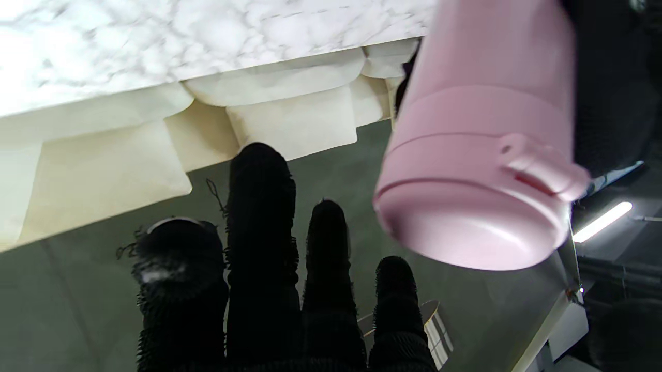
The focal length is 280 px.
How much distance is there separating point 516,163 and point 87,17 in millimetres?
333

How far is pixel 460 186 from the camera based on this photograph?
8.5 centimetres

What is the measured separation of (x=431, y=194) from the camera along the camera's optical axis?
0.293 feet

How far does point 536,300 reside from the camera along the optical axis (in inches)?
38.77

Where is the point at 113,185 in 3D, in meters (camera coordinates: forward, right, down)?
(0.489, -0.367, -0.007)

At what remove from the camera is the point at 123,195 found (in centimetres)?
49.5

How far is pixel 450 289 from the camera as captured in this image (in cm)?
82.1

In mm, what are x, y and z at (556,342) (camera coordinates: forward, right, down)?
(1825, 1525, 1002)

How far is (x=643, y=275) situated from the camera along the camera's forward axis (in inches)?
92.81

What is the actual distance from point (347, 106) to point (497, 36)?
64.8 centimetres

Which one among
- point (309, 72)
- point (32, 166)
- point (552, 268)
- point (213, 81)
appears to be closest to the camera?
point (32, 166)

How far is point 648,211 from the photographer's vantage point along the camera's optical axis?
2.83 metres

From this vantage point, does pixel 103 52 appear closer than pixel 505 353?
Yes

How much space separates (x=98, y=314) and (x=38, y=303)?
8.1 centimetres

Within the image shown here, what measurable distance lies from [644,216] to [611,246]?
485mm

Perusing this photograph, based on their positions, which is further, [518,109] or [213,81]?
[213,81]

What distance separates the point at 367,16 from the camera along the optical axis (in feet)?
1.40
